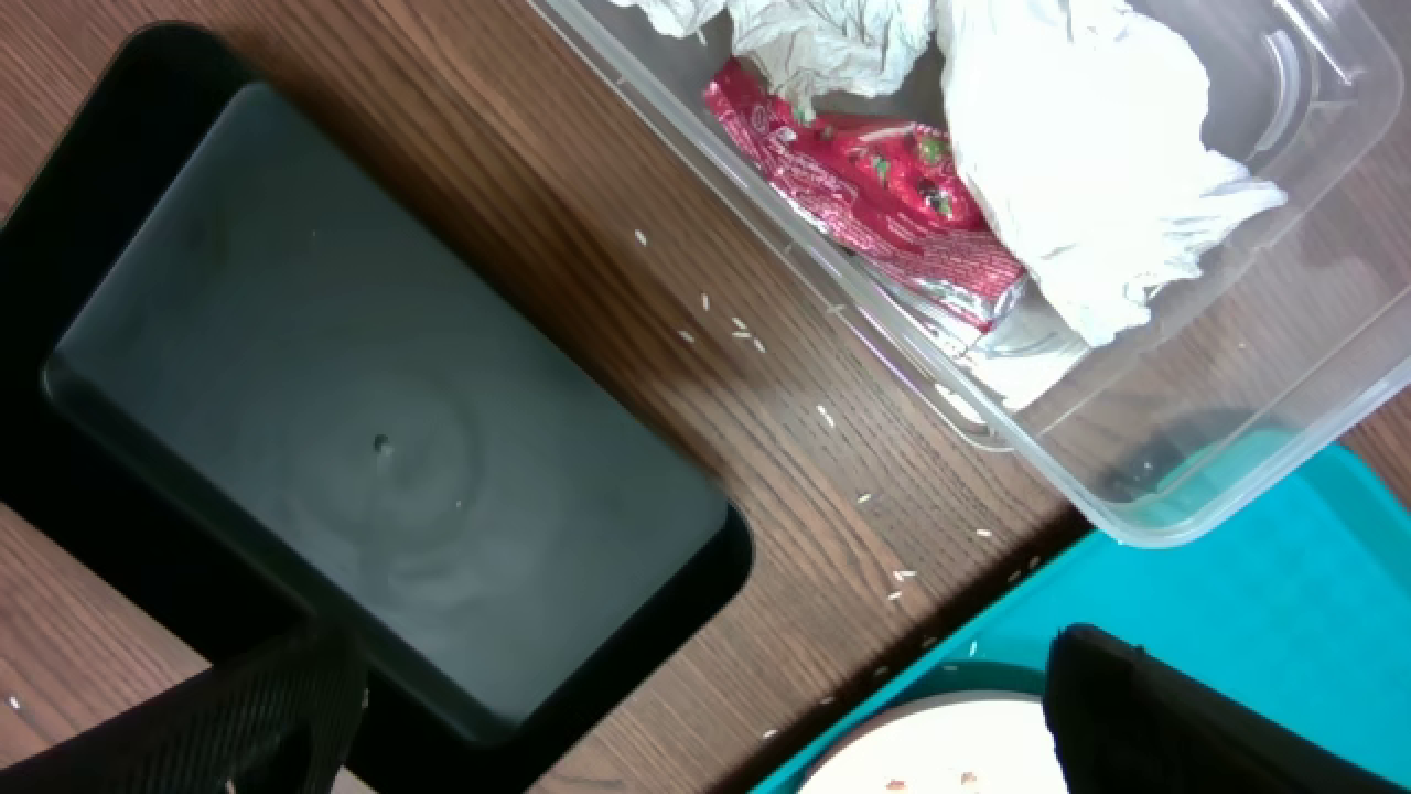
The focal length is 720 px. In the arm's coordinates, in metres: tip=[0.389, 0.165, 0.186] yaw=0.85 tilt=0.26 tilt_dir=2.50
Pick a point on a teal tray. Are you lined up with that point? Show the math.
Teal tray: pixel (1266, 607)
Spot straight below the gripper: (714, 390)
Offset right in the image ≈ 0.228 m
Offset up in the image ≈ -0.086 m
Image right, in the arm's axes = (cos(yaw), sin(yaw)) = (cos(0.85), sin(0.85)) = (0.660, 0.751)
Image up, in the arm's axes = (-sin(yaw), cos(yaw)) = (-0.751, 0.660)
Move = offset right * image right + offset up * image up = 0.228 * (0.660, 0.751) + (-0.086) * (-0.751, 0.660) = (0.215, 0.114) m
Target = tip + move = (0.389, 0.165) + (0.215, 0.114) = (0.604, 0.279) m
Length of the move = sqrt(0.215^2 + 0.114^2) = 0.243 m
Lined up (within 0.02 m)? 0.243 >= 0.02, so no
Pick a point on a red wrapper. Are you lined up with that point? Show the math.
Red wrapper: pixel (860, 168)
Spot straight below the gripper: (714, 390)
Offset right in the image ≈ 0.047 m
Offset up in the image ≈ 0.081 m
Image right, in the arm's axes = (cos(yaw), sin(yaw)) = (cos(0.85), sin(0.85)) = (0.660, 0.751)
Image up, in the arm's axes = (-sin(yaw), cos(yaw)) = (-0.751, 0.660)
Move = offset right * image right + offset up * image up = 0.047 * (0.660, 0.751) + 0.081 * (-0.751, 0.660) = (-0.030, 0.089) m
Target = tip + move = (0.389, 0.165) + (-0.030, 0.089) = (0.359, 0.254) m
Length of the move = sqrt((-0.030)^2 + 0.089^2) = 0.094 m
Lined up (within 0.02 m)? 0.094 >= 0.02, so no
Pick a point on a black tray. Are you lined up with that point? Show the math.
Black tray: pixel (139, 503)
Spot straight below the gripper: (714, 390)
Offset right in the image ≈ -0.241 m
Offset up in the image ≈ -0.052 m
Image right, in the arm's axes = (cos(yaw), sin(yaw)) = (cos(0.85), sin(0.85)) = (0.660, 0.751)
Image up, in the arm's axes = (-sin(yaw), cos(yaw)) = (-0.751, 0.660)
Move = offset right * image right + offset up * image up = -0.241 * (0.660, 0.751) + (-0.052) * (-0.751, 0.660) = (-0.120, -0.215) m
Target = tip + move = (0.389, 0.165) + (-0.120, -0.215) = (0.269, -0.050) m
Length of the move = sqrt((-0.120)^2 + (-0.215)^2) = 0.246 m
Lined up (within 0.02 m)? 0.246 >= 0.02, so no
